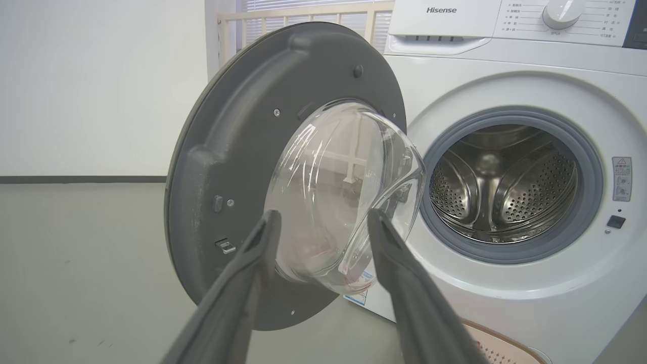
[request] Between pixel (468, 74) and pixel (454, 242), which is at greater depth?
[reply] It would be pixel (454, 242).
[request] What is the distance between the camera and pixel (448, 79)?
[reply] It's 50.4 centimeters away.
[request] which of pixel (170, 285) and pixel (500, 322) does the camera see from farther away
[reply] Pixel (170, 285), it's more distant.
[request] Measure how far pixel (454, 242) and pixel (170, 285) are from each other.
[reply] Best guess: 82.2 centimeters.
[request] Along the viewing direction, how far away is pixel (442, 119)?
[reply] It's roughly 53.4 centimeters from the lens.
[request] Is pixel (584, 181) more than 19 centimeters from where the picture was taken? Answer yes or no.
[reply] Yes.
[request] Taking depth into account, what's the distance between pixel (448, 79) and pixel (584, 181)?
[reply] About 32.6 centimeters, straight-line.
